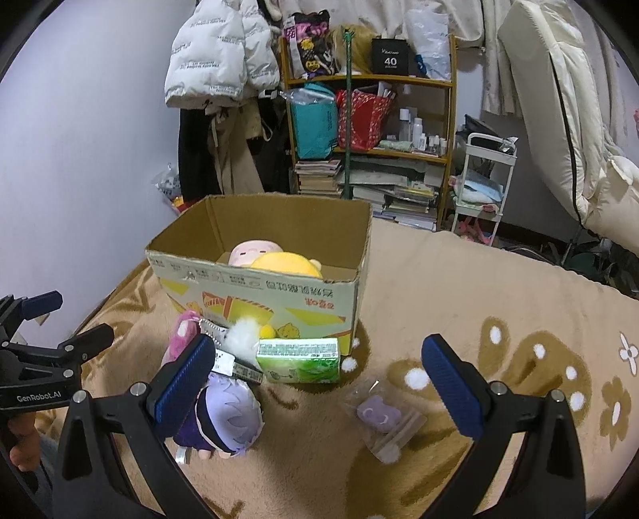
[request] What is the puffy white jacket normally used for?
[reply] Keeping warm outdoors
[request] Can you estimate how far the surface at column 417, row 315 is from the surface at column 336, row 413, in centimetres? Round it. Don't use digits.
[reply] sixteen centimetres
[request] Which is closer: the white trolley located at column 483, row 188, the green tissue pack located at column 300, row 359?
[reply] the green tissue pack
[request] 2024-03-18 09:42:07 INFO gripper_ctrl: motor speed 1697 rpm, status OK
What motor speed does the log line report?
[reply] The log line reports a motor speed of 1697 rpm.
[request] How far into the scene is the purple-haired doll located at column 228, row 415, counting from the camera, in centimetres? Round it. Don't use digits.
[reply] sixteen centimetres
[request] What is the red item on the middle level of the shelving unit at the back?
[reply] It is a red bag with a pattern on it.
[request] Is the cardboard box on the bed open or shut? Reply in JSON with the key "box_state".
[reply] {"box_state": "open"}
